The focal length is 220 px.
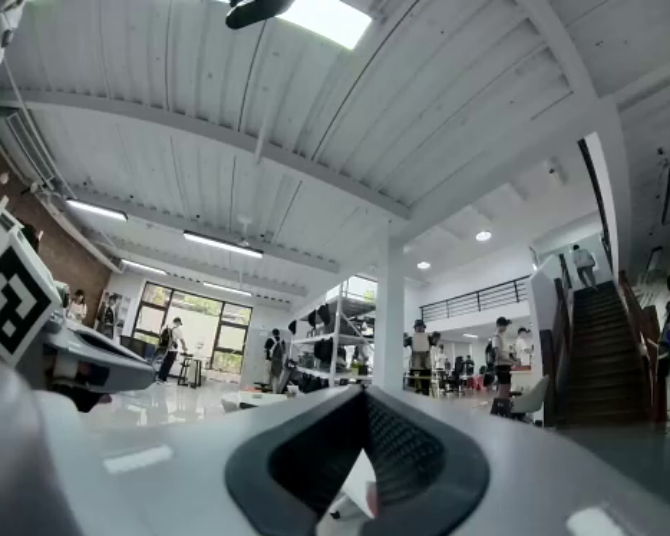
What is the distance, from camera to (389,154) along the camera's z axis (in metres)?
1.75

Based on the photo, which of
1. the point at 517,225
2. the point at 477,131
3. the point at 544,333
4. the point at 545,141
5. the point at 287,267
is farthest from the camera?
the point at 517,225

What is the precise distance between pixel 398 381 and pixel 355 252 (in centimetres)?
204.4

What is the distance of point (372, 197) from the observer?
2.12 meters

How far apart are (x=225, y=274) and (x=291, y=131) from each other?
408.0 centimetres

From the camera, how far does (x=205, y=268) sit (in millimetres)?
4722

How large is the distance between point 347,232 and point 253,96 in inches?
77.72

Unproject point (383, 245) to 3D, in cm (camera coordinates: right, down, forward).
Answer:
(58.8, -27.6, 256.7)

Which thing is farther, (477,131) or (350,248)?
(350,248)

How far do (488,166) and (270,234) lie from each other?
9.623 ft

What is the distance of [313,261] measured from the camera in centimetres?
377.2

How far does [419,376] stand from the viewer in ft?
9.17

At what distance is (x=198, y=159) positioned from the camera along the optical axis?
2.07 m

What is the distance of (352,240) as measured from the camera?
124.97 inches

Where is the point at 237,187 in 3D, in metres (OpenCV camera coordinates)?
(-1.153, -0.945, 2.411)

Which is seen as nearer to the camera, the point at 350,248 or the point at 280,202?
the point at 280,202

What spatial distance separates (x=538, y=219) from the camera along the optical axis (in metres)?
4.84

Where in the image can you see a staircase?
[609, 348]
